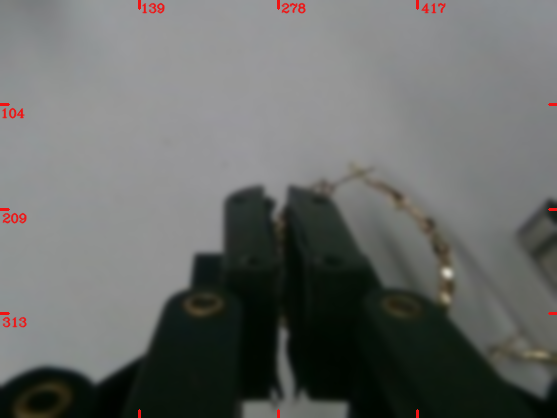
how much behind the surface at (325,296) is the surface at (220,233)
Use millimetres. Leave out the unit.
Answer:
73
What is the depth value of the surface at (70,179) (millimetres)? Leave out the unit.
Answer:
163
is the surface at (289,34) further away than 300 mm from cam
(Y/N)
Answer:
N.
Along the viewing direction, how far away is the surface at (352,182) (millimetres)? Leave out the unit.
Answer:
143
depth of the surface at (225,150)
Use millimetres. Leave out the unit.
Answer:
154
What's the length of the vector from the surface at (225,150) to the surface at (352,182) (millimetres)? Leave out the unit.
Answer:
41
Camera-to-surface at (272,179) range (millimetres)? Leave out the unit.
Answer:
148
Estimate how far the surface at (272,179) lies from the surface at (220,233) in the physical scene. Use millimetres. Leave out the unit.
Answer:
22
